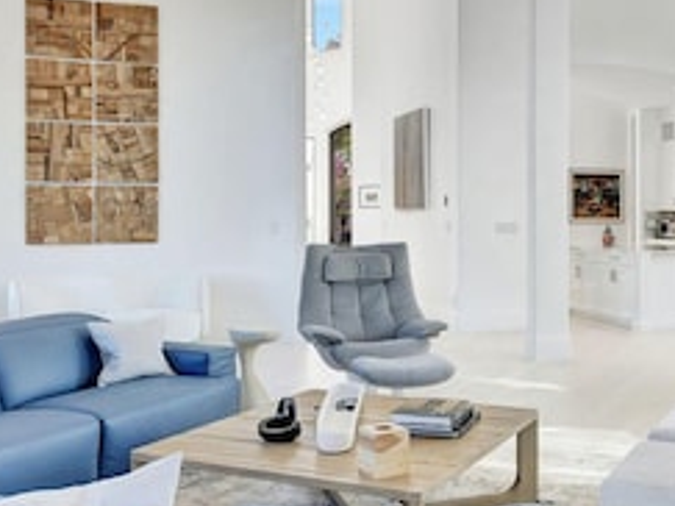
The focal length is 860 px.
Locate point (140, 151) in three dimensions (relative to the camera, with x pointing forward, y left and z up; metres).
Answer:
(6.90, 1.47, 0.79)

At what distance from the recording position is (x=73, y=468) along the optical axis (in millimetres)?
3489

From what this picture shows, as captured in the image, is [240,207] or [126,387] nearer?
[126,387]

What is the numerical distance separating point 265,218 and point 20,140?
186cm

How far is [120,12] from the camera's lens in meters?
6.84

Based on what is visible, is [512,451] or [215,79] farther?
[215,79]

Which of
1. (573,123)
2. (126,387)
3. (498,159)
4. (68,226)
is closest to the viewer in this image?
(126,387)

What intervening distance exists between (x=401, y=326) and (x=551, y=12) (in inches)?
117

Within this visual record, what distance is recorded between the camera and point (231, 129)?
7.11 meters

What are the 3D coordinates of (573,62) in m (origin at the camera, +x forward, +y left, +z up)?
(9.69, -2.78, 2.24)

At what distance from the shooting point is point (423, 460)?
2831 millimetres

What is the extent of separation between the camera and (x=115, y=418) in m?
3.67

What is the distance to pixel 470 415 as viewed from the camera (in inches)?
128

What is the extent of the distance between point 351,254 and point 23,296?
2371 mm

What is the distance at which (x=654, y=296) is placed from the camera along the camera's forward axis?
839 centimetres

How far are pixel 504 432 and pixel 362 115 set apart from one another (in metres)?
10.2

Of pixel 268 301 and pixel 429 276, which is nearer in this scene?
pixel 268 301

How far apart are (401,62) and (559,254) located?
444cm

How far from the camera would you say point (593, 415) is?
16.6 ft

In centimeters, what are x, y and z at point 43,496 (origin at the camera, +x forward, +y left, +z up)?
(186, 57, -48)

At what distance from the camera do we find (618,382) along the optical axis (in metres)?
5.96

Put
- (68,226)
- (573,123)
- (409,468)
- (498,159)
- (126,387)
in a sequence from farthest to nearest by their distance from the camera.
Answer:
(573,123) → (498,159) → (68,226) → (126,387) → (409,468)

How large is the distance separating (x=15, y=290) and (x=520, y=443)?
408 centimetres
